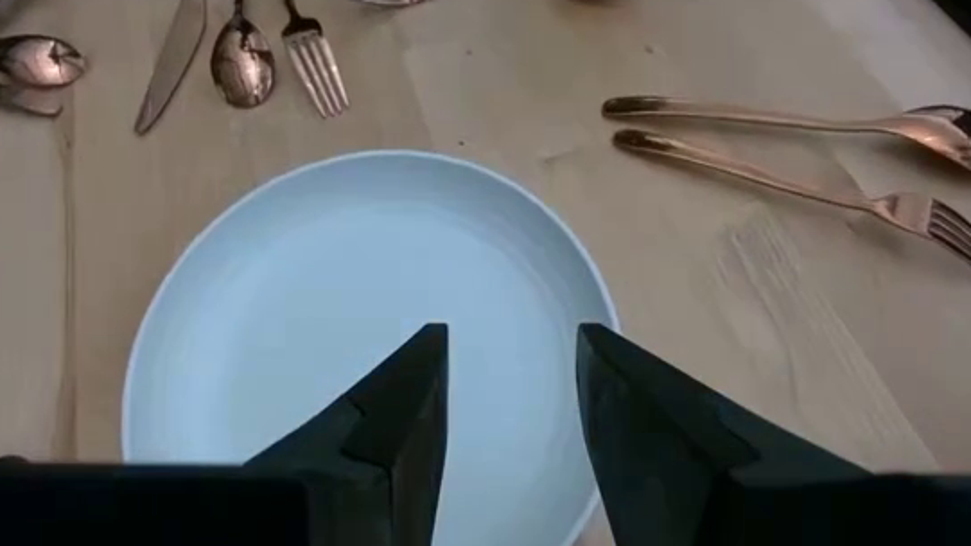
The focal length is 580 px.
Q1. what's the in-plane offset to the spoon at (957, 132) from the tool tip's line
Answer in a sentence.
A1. The alignment correction needed for the spoon at (957, 132) in the tool frame is 23.4 cm right and 0.7 cm up.

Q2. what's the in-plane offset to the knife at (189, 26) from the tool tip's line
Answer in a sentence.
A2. The alignment correction needed for the knife at (189, 26) in the tool frame is 17.6 cm left and 5.5 cm up.

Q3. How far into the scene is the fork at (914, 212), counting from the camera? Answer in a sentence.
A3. Looking through the camera, the fork at (914, 212) is about 25.9 cm away.

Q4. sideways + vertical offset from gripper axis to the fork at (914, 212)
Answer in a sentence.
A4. The alignment correction needed for the fork at (914, 212) in the gripper frame is 19.4 cm right and 2.3 cm down.

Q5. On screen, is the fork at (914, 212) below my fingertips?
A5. No.

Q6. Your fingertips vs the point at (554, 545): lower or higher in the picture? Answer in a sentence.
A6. In the picture, the fingertips appear higher than the point at (554, 545).

